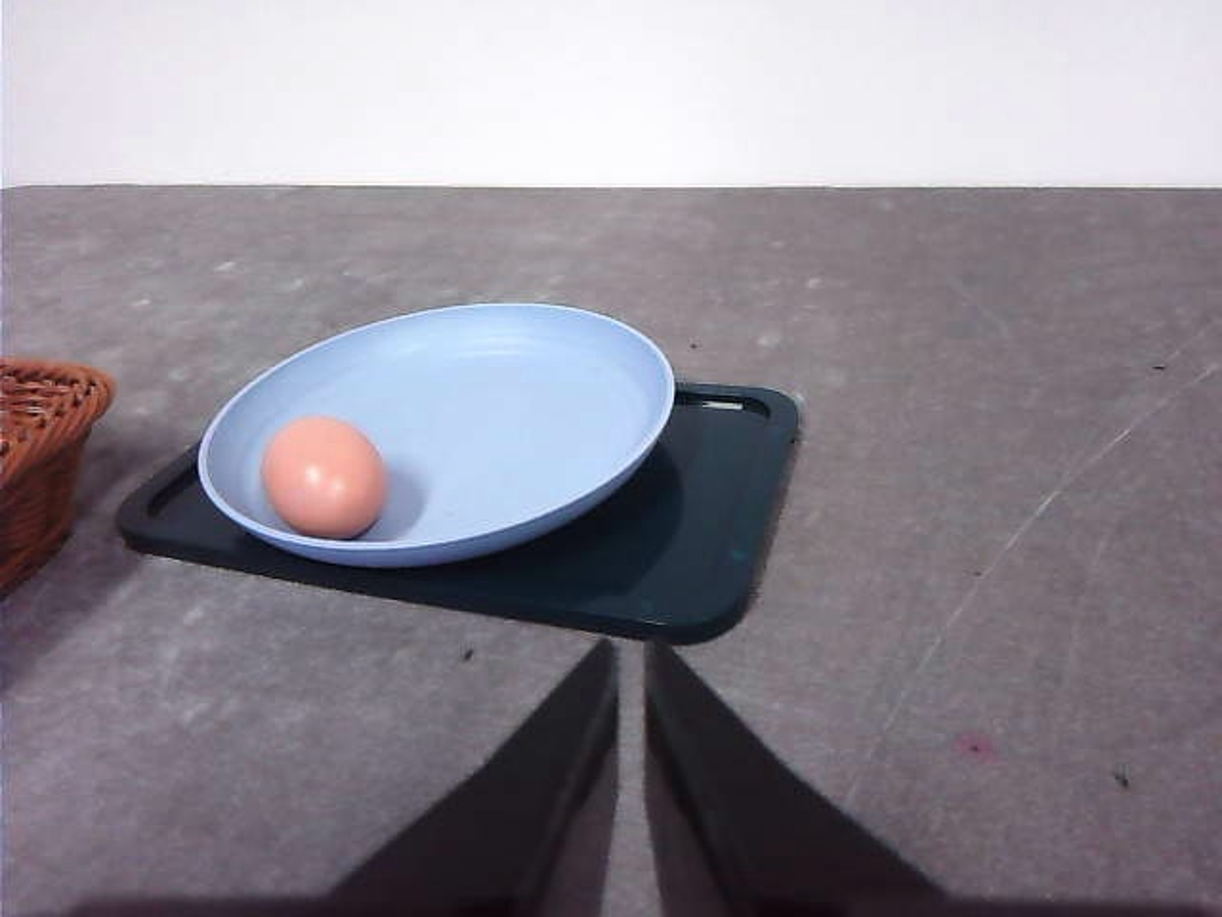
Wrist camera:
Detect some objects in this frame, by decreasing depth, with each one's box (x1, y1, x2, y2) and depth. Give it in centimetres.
light blue oval plate: [199, 304, 674, 567], 40.0 cm
brown wicker basket: [0, 357, 115, 596], 32.5 cm
black tray: [118, 384, 798, 642], 32.1 cm
orange ball: [262, 416, 388, 539], 31.6 cm

